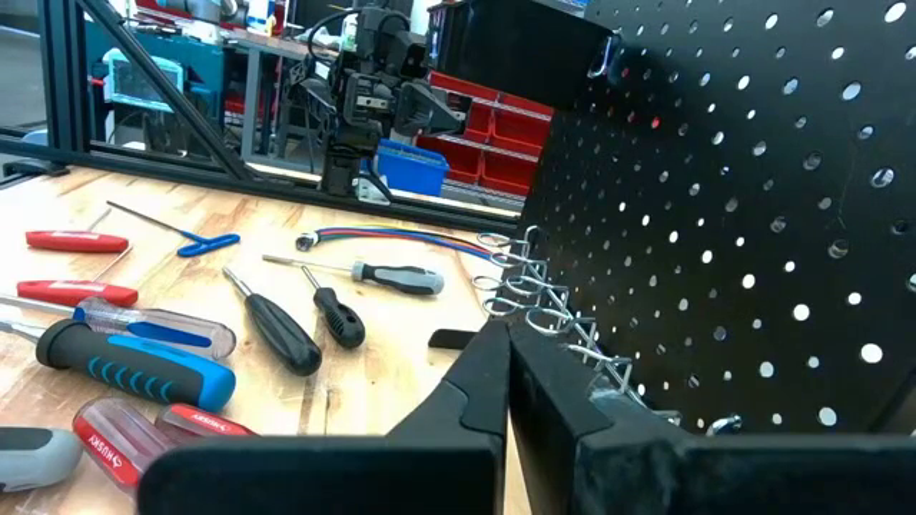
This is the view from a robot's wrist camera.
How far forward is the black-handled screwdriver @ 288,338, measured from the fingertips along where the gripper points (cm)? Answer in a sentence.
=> To be level with the black-handled screwdriver @ 288,338, the gripper must still advance 20.5 cm.
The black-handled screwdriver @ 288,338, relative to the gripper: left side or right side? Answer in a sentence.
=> The black-handled screwdriver @ 288,338 is positioned to the gripper's left.
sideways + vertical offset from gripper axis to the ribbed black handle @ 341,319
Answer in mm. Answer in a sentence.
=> Aligning the claw with the ribbed black handle @ 341,319 in the end effector's frame takes 112 mm to the left and 130 mm down.
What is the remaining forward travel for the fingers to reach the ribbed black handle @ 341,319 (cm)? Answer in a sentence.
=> The remaining forward travel before the fingers are even with the ribbed black handle @ 341,319 is 25.1 cm.
